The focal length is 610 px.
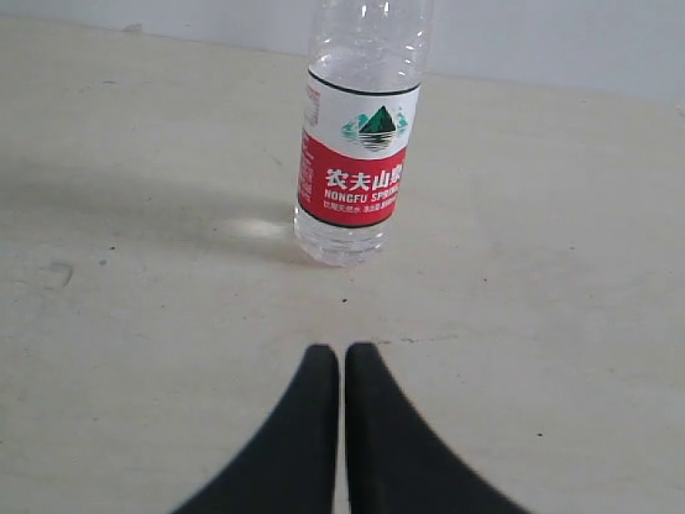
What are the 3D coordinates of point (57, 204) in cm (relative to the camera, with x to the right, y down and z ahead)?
(-19.2, -3.6, 41.5)

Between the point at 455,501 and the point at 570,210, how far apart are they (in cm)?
45.0

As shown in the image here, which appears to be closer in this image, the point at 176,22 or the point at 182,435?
the point at 182,435

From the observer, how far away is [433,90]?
62.8 cm

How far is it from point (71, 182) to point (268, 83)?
23.3 cm

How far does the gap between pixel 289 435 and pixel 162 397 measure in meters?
0.24

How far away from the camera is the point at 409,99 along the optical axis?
33.6cm

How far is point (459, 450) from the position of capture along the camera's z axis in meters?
0.30

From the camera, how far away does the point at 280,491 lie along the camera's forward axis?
0.233 ft

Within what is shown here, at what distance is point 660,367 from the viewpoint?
1.189ft

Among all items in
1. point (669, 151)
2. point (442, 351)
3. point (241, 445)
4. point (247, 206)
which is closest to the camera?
point (241, 445)

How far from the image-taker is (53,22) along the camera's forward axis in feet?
2.12

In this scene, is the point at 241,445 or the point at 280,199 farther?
the point at 280,199

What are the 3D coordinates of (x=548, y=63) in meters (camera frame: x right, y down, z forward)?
(0.219, -0.206, 0.639)

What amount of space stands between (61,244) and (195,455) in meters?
0.18

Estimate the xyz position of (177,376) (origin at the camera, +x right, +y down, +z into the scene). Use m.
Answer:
(-0.085, 0.061, 0.319)

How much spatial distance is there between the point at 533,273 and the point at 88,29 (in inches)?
20.81

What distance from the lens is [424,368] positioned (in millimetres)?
341

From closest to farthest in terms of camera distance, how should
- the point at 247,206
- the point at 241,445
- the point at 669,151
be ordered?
1. the point at 241,445
2. the point at 247,206
3. the point at 669,151

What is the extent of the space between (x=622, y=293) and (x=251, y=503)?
394mm

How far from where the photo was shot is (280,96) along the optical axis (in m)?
0.58

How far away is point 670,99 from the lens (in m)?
0.66

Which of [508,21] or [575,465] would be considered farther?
[508,21]
